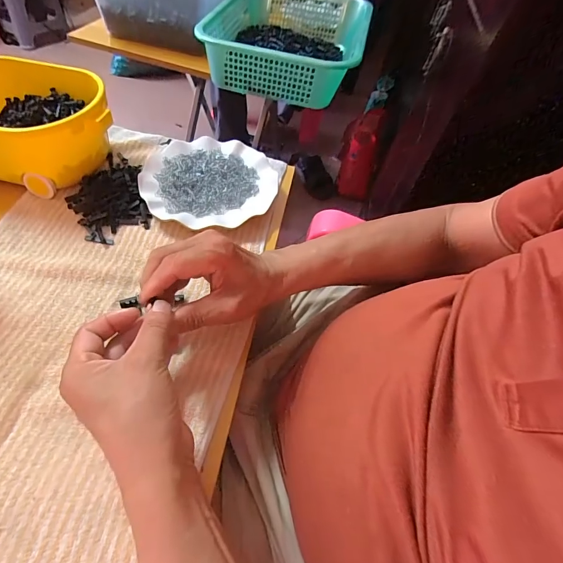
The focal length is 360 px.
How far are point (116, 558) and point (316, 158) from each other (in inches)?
50.73

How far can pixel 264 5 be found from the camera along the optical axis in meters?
0.827

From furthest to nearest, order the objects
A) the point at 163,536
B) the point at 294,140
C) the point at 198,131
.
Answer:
the point at 294,140
the point at 198,131
the point at 163,536

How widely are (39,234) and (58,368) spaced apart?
0.180m

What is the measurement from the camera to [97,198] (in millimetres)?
422

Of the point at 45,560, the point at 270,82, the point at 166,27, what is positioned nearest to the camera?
the point at 45,560

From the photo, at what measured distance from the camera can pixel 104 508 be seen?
26.6 cm

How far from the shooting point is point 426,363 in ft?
0.867

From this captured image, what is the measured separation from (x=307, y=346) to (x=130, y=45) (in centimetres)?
76.4

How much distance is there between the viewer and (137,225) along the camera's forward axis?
429mm

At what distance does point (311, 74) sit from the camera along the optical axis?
0.610 meters

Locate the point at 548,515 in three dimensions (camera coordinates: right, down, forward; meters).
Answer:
(0.115, 0.102, 0.184)

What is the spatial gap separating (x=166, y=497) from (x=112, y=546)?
0.101 m

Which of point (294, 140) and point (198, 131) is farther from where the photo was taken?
point (294, 140)

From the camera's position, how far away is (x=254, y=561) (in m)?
0.322

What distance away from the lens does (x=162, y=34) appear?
81.1cm

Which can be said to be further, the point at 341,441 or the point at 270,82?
the point at 270,82

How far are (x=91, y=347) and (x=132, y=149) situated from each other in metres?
0.369

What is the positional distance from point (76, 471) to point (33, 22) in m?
2.459

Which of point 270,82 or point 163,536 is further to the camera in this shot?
point 270,82

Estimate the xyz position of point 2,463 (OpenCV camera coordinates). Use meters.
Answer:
(-0.223, 0.144, 0.266)

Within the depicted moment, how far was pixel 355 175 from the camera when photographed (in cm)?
128.1

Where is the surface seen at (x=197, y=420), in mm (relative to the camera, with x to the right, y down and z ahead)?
(-76, 120, 315)
